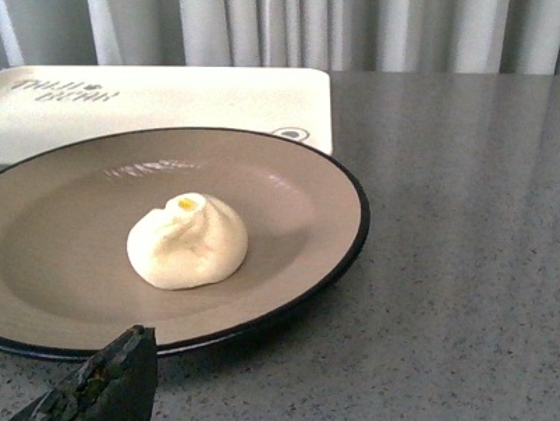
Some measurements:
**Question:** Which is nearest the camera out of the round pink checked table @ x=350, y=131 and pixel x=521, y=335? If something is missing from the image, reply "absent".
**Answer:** absent

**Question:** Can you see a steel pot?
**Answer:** no

**Question:** If you measured from the camera, would the plate @ x=46, y=268 or pixel x=82, y=7 be closer? If something is missing from the image, reply "absent".
**Answer:** the plate @ x=46, y=268

**Question:** How much distance separates the camera from the bun? If something is missing from the image, reply "absent".
**Answer:** 10.5in

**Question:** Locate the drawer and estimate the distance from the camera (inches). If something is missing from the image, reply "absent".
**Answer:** absent

**Question:** Length of the straight line joining the grey speckled table @ x=549, y=240 and pixel x=127, y=154? If something is missing from the image, reply "absent".
**Answer:** 11.3in

